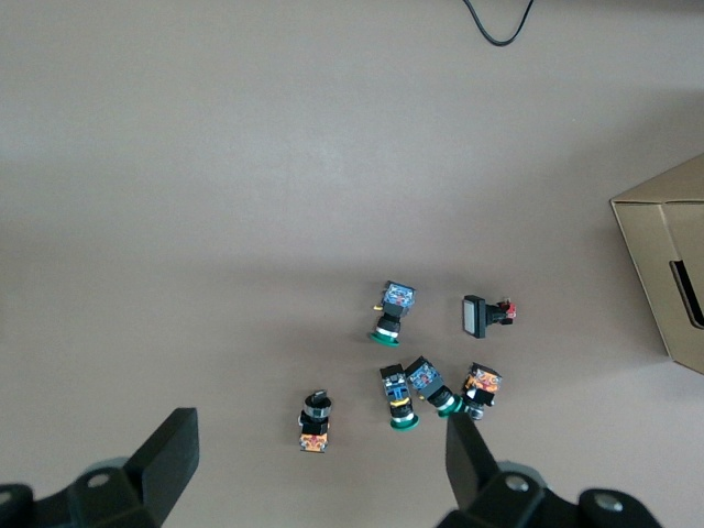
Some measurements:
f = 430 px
Can you tell how far pixel (x=451, y=425) is from the camera (cm)? Answer in a sentence.
=> It's about 13.9 cm away.
depth of pixel (x=185, y=189) relative to pixel (x=154, y=453), how much more
Report lengths in cm. Tell me briefly.
=> 40.6 cm farther.
What distance is pixel (x=535, y=304) from the camera at (cm)? Answer in a sentence.
=> It's about 56.5 cm away.
Estimate depth: pixel (x=295, y=382). Report lengths in cm. Tell me briefly.
=> Maybe 56.4 cm.
Pixel (x=85, y=261) — depth (cm)? Answer in a sentence.
=> That's 53.1 cm.
Find the depth of pixel (x=305, y=386). Report lengths in cm. Tell me briefly.
=> Estimated at 56.6 cm.
